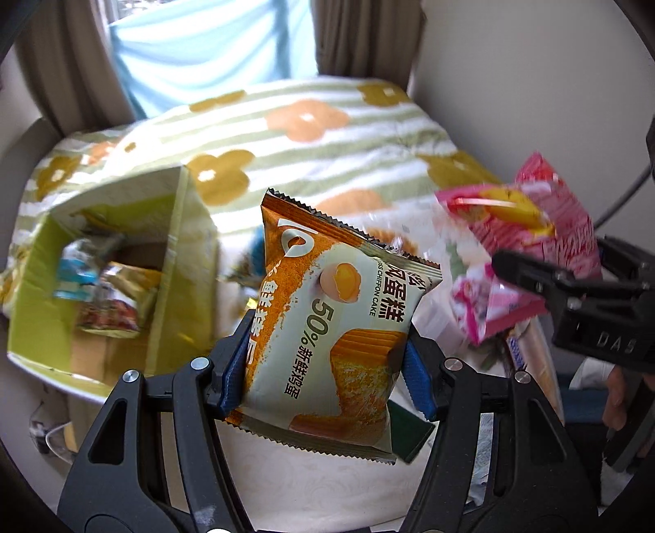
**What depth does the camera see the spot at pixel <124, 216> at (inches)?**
11.0 in

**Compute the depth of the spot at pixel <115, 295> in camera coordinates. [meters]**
0.214 m

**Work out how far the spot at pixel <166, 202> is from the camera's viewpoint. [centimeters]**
28.3 cm

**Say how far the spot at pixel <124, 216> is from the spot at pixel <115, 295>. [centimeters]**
13.2 cm

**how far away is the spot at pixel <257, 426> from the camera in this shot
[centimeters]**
7.7 cm

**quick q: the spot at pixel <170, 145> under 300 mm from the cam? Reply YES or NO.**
NO

